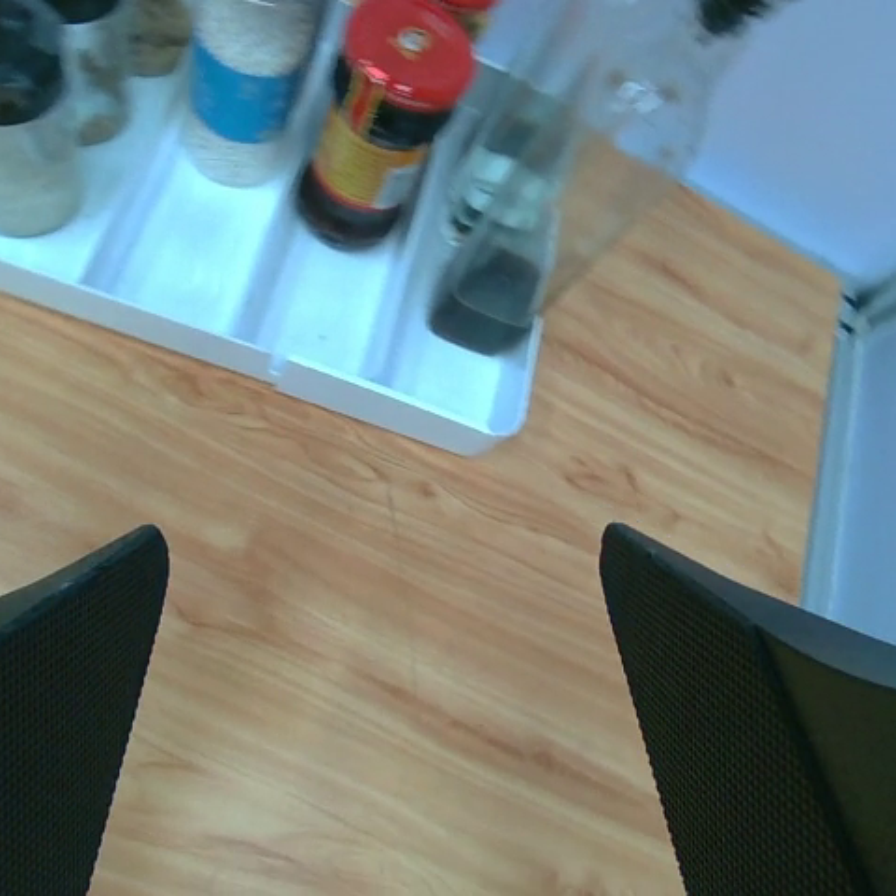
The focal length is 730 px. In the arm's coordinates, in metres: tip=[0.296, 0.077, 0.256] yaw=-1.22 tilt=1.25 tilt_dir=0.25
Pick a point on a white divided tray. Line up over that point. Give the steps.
White divided tray: at (183, 262)
Where the gripper would land: (245, 650)
Gap right in the picture ≈ -0.053 m
Gap up in the picture ≈ 0.214 m
Picture right, in the arm's axes = (cos(yaw), sin(yaw)) = (cos(-1.22), sin(-1.22)) = (0.344, -0.939)
Picture up, in the arm's axes = (-sin(yaw), cos(yaw)) = (0.939, 0.344)
Move = gap right × picture right + gap up × picture up = -0.053 × (0.344, -0.939) + 0.214 × (0.939, 0.344) = (0.183, 0.123) m
New position = tip + move = (0.296, 0.077) + (0.183, 0.123) = (0.479, 0.200) m
Distance to move = √(0.183² + 0.123²) = 0.220 m
Already lined up (within 0.02 m)? 0.220 ≥ 0.02, so no
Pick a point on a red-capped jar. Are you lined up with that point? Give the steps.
Red-capped jar: at (404, 66)
Where the gripper would land: (245, 650)
Gap right in the picture ≈ 0.036 m
Gap up in the picture ≈ 0.250 m
Picture right, in the arm's axes = (cos(yaw), sin(yaw)) = (cos(-1.22), sin(-1.22)) = (0.344, -0.939)
Picture up, in the arm's axes = (-sin(yaw), cos(yaw)) = (0.939, 0.344)
Move = gap right × picture right + gap up × picture up = 0.036 × (0.344, -0.939) + 0.250 × (0.939, 0.344) = (0.247, 0.052) m
New position = tip + move = (0.296, 0.077) + (0.247, 0.052) = (0.543, 0.129) m
Distance to move = √(0.247² + 0.052²) = 0.252 m
Lined up (within 0.02 m)? 0.252 ≥ 0.02, so no
